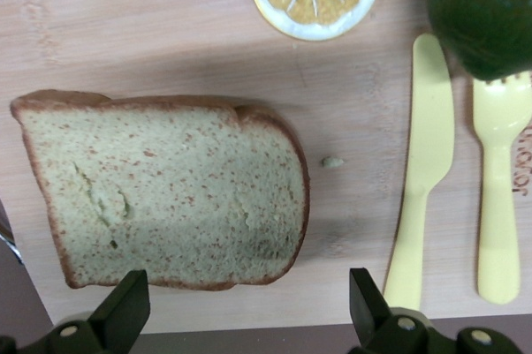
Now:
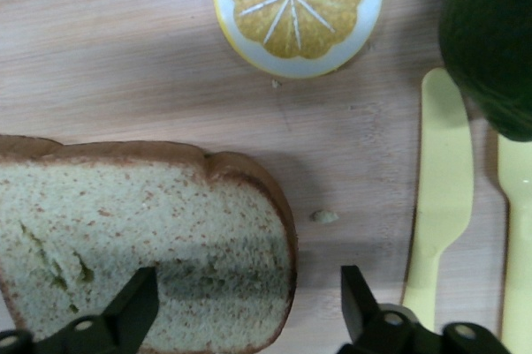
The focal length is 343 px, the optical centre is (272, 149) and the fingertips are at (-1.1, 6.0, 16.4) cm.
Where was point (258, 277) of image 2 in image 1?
[276, 210]
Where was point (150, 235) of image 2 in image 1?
[187, 173]
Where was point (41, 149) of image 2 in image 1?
[96, 99]
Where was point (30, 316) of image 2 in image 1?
[74, 252]
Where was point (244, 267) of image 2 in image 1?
[265, 201]
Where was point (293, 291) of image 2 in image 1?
[306, 224]
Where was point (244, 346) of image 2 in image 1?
[261, 276]
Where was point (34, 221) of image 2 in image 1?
[86, 162]
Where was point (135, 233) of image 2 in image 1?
[174, 172]
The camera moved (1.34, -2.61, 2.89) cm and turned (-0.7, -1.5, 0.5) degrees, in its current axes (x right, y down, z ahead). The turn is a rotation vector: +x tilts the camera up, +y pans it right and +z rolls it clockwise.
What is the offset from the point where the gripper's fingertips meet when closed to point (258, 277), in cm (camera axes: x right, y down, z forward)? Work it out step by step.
Same point in image 1: (276, 210)
Lens distortion: small
Without the rotation = (276, 210) rotated by (0.7, 1.5, -0.5) degrees = (285, 206)
Shift in y = 206 − 277 = -71 px
Pixels from centre = 206 − 149 = 57 px
Depth = (focal length × move down − pixels from centre × move ahead) ÷ shift = (343 × (-2.61) − 57 × 2.89) ÷ (-71) = (-895.23 − 164.73) ÷ (-71) = -1059.96 ÷ (-71) = 14.9 cm
Right of the camera = (x − centre x) × depth ÷ focal length = (258 − 272) × 14.9 ÷ 343 = -0.6 cm
Down from the camera = (y − centre y) × depth ÷ focal length = (277 − 149) × 14.9 ÷ 343 = 5.6 cm
Offset = (right, down, depth) − fingertips = (-0.6, 5.6, 14.9) − (-1.1, 6.0, 16.4) = (0.5, -0.4, -1.5) cm
Between the fingers? yes
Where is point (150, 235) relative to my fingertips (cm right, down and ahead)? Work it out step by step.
Same point in image 1: (187, 173)
Lens distortion: small
Without the rotation = (187, 173) rotated by (0.7, 1.5, -0.5) degrees = (197, 169)
Shift in y = 169 − 235 = -66 px
Pixels from centre = 169 − 149 = 20 px
Depth = (focal length × move down − pixels from centre × move ahead) ÷ shift = (343 × (-2.61) − 20 × 2.89) ÷ (-66) = (-895.23 − 57.8) ÷ (-66) = -953.03 ÷ (-66) = 14.4 cm
Right of the camera = (x − centre x) × depth ÷ focal length = (150 − 272) × 14.4 ÷ 343 = -5.1 cm
Down from the camera = (y − centre y) × depth ÷ focal length = (235 − 149) × 14.4 ÷ 343 = 3.6 cm
Offset = (right, down, depth) − fingertips = (-5.1, 3.6, 14.4) − (-1.1, 6.0, 16.4) = (-4.0, -2.4, -2.0) cm
Between the fingers? no
